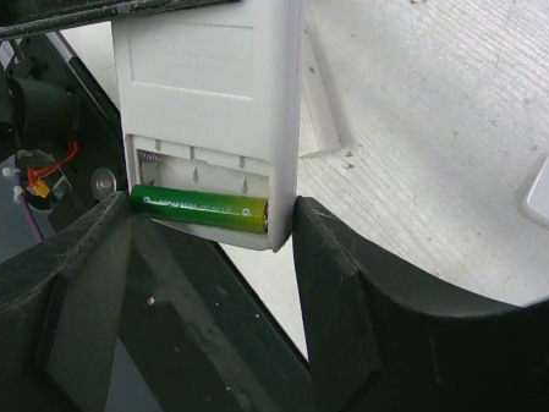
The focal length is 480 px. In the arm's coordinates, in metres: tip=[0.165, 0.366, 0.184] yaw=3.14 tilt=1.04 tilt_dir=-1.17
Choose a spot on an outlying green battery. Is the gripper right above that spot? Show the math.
Outlying green battery: at (232, 213)
Going straight down, the gripper lands at: (211, 205)
Gap right in the picture ≈ 0.012 m
Gap up in the picture ≈ -0.001 m
Picture right, in the arm's axes = (cos(yaw), sin(yaw)) = (cos(3.14), sin(3.14)) = (-1.000, 0.002)
Picture up, in the arm's axes = (-sin(yaw), cos(yaw)) = (-0.002, -1.000)
Move = gap right * picture right + gap up * picture up = 0.012 * (-1.000, 0.002) + (-0.001) * (-0.002, -1.000) = (-0.012, 0.001) m
Target = tip + move = (0.165, 0.366) + (-0.012, 0.001) = (0.153, 0.367) m
Distance to move = sqrt((-0.012)^2 + 0.001^2) = 0.012 m
Lined up (within 0.02 m)? 0.012 < 0.02, so yes
